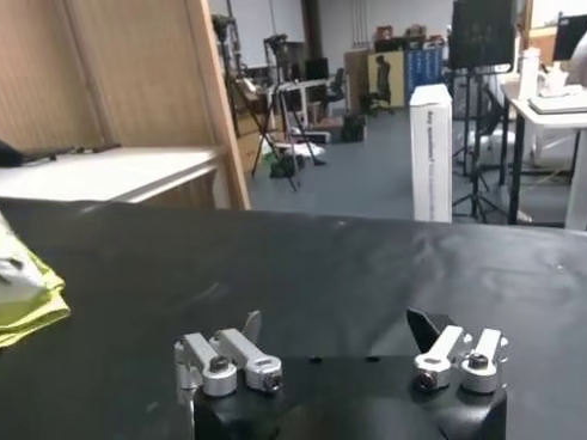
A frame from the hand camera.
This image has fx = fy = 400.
Input: What's the range from the camera to the spot at pixel [195, 173]?
(A) 1.278 m
(B) 0.730 m
Output: (A) 1.278 m
Input: At what distance from the camera does the spot at pixel [485, 60] appear?
(A) 0.543 m
(B) 1.914 m
(C) 3.593 m
(D) 1.019 m
Output: (B) 1.914 m
Input: Tell me the distance from the viewpoint to the spot at pixel [497, 233].
(A) 0.048 m
(B) 0.104 m
(C) 0.225 m
(D) 0.488 m
Output: (D) 0.488 m
Input: Could you estimate how far the spot at pixel [169, 396] is from the camera?
(A) 0.307 m
(B) 0.142 m
Output: (A) 0.307 m
